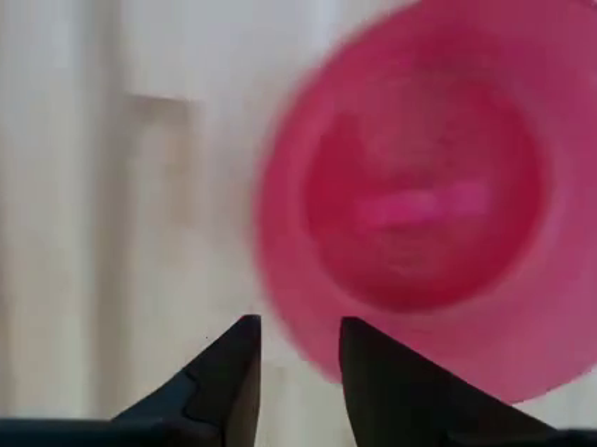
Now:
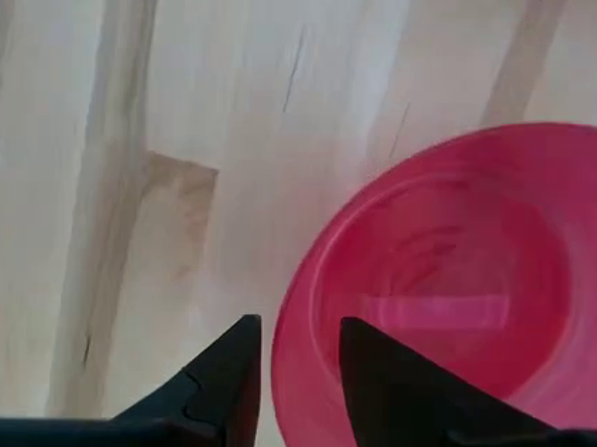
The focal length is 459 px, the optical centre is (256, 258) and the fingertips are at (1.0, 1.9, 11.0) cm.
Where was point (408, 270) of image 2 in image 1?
[383, 172]
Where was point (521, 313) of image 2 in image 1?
[500, 200]
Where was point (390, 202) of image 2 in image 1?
[351, 107]
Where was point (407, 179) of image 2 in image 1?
[359, 74]
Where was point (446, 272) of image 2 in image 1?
[421, 168]
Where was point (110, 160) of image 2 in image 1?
[103, 107]
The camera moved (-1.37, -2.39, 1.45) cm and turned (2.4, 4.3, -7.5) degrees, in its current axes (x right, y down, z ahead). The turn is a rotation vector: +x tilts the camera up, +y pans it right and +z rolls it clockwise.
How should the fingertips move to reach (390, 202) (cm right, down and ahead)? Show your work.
Match in image 1: (351, 107)
Lens distortion: small
Without the rotation = (351, 107) rotated by (-2.4, -4.3, 7.5) degrees = (332, 141)
Parallax in y = 141 - 202 = -61 px
Pixels from centre = 141 - 258 = -117 px
Depth = (focal length · move down - pixels from centre · move ahead) / parallax = (459 · (-2.39) - (-117) · 1.45) / (-61) = (-1097.01 - (-169.65)) / (-61) = -927.36 / (-61) = 15.2 cm
Right of the camera = (x - centre x) · depth / focal length = (390 - 256) · 15.2 / 459 = 4.4 cm
Down from the camera = (y - centre y) · depth / focal length = (202 - 258) · 15.2 / 459 = -1.9 cm
From the fingertips = (right, down, depth) - fingertips = (4.4, -1.9, 15.2) - (1.0, 1.9, 11.0) = (3.4, -3.8, 4.2) cm
If I closed now, would that point be between the fingertips? no
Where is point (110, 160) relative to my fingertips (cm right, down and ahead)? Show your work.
Match in image 1: (103, 107)
Lens distortion: small
Without the rotation = (103, 107) rotated by (-2.4, -4.3, 7.5) degrees = (87, 103)
Parallax in y = 103 - 160 = -57 px
Pixels from centre = 103 - 258 = -155 px
Depth = (focal length · move down - pixels from centre · move ahead) / parallax = (459 · (-2.39) - (-155) · 1.45) / (-57) = (-1097.01 - (-224.75)) / (-57) = -872.26 / (-57) = 15.3 cm
Right of the camera = (x - centre x) · depth / focal length = (110 - 256) · 15.3 / 459 = -4.9 cm
Down from the camera = (y - centre y) · depth / focal length = (160 - 258) · 15.3 / 459 = -3.3 cm
From the fingertips = (right, down, depth) - fingertips = (-4.9, -3.3, 15.3) - (1.0, 1.9, 11.0) = (-5.9, -5.2, 4.3) cm
If I closed now, would that point be between the fingertips? no
